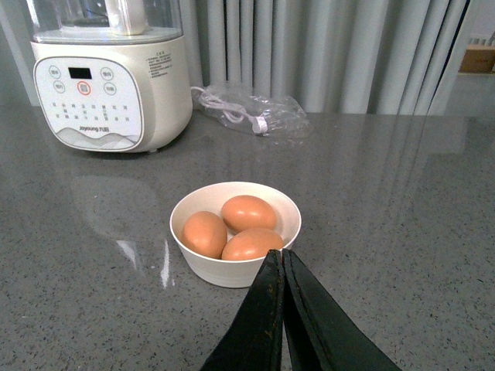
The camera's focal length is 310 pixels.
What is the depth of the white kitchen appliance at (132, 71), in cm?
42.8
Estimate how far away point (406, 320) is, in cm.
24.1
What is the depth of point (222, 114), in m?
0.611
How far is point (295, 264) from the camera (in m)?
0.089
